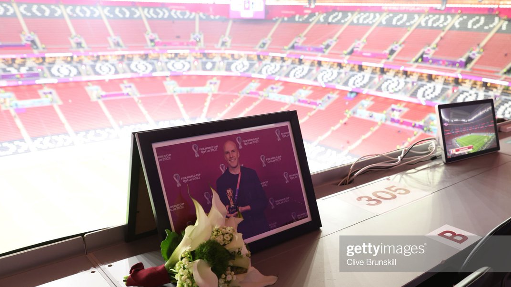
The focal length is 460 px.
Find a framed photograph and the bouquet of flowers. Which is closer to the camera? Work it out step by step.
Framed photograph: at (235, 174), depth ≈ 114.9 cm
Bouquet of flowers: at (203, 263), depth ≈ 91.8 cm
Compare the depths: 91.8 < 114.9
Closer to the camera: bouquet of flowers
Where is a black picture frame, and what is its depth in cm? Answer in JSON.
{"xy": [229, 129], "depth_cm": 115.1}
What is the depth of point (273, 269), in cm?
109.1
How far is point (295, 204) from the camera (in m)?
1.24
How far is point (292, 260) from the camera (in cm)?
112.8
